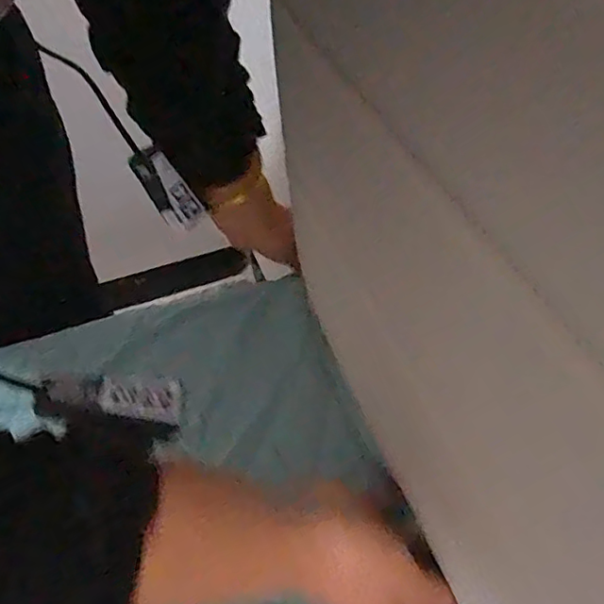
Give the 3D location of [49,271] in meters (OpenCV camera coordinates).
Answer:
(-0.237, -0.029, 0.538)

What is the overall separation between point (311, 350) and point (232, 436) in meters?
0.098

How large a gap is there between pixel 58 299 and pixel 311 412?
0.279m

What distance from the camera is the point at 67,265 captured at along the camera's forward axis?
55.0 cm

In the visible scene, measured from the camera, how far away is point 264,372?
443 mm

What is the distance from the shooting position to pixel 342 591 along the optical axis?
28.9 cm

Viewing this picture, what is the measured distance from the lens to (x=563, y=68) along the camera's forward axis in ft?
0.499

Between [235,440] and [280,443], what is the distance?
32 millimetres

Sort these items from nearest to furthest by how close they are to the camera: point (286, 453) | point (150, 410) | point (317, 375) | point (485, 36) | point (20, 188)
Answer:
point (485, 36) < point (150, 410) < point (286, 453) < point (317, 375) < point (20, 188)

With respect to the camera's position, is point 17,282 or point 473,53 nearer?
point 473,53

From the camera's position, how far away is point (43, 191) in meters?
0.531

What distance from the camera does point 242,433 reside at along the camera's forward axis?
40.3 cm

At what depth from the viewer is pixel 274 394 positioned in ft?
1.410

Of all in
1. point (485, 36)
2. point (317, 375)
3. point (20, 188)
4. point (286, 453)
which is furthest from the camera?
point (20, 188)

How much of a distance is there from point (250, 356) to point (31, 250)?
0.242 meters

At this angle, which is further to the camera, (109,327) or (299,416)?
(109,327)

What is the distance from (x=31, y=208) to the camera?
1.715 ft

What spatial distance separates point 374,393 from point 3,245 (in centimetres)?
36.8

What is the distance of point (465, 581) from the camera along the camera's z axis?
0.298 metres

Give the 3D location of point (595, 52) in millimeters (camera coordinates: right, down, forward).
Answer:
(72, -61, 140)

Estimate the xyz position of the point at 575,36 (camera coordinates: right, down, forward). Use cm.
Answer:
(6.8, -6.6, 14.3)

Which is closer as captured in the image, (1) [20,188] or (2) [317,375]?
(2) [317,375]
